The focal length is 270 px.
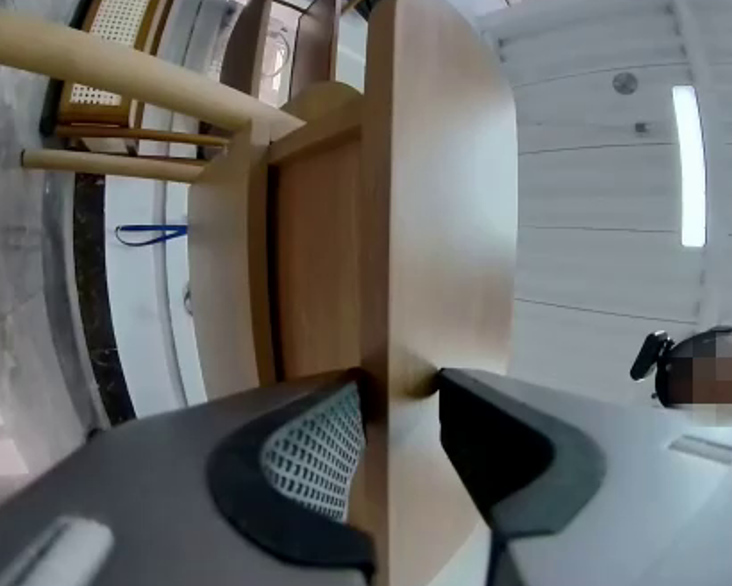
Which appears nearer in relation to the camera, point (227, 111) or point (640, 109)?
point (227, 111)

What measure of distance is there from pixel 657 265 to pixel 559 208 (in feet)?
3.43

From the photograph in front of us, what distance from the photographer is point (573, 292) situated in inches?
83.77

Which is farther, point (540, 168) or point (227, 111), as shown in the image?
point (540, 168)

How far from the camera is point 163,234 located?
825 millimetres

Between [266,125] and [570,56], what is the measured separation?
3.23 m

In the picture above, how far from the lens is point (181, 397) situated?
97.2 centimetres

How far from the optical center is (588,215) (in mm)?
1875

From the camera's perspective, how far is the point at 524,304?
8.316 ft

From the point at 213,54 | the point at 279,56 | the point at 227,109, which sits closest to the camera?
the point at 227,109

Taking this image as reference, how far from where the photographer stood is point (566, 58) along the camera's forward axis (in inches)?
61.31

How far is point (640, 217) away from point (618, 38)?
1787mm

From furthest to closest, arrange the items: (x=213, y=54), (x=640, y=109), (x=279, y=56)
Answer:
(x=640, y=109) → (x=279, y=56) → (x=213, y=54)

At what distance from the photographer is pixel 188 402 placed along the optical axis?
3.192 ft

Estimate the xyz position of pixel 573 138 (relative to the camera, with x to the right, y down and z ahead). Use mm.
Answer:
(1919, -1388, 1781)

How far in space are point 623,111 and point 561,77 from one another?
0.72 m

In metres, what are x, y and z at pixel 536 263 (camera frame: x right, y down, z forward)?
(1.688, -0.247, 2.352)

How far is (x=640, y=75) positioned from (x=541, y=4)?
3.996ft

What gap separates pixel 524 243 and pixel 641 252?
1127 millimetres

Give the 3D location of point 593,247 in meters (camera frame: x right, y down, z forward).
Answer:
(2.045, -0.339, 1.904)

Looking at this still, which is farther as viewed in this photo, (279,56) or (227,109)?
(279,56)

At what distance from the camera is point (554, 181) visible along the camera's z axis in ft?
6.67

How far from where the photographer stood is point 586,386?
85.96 inches
